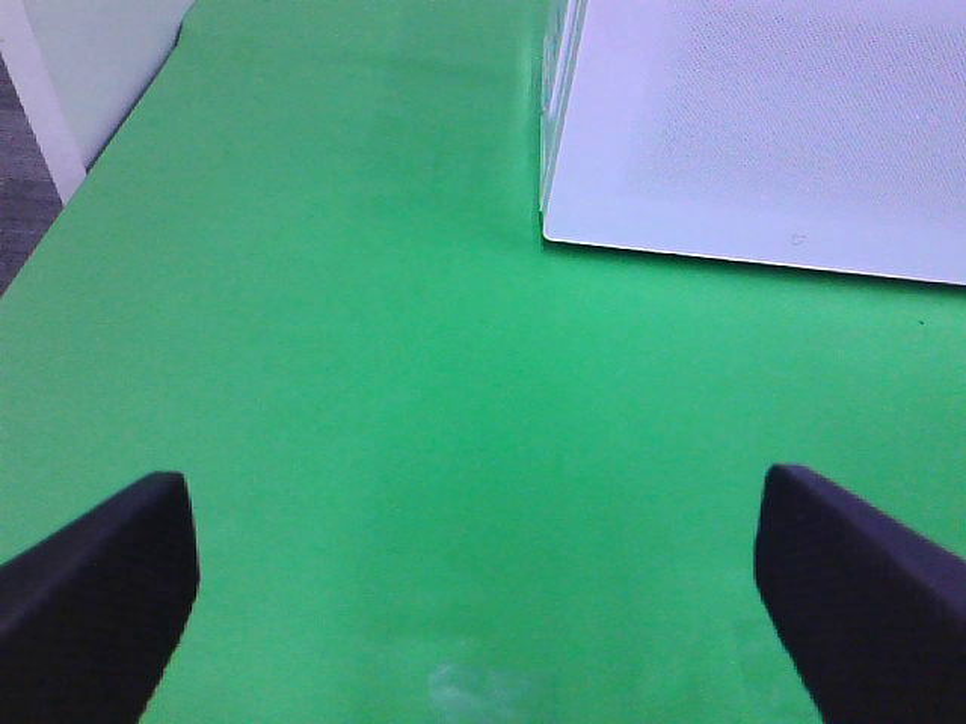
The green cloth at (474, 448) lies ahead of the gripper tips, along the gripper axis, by 28.3 cm.
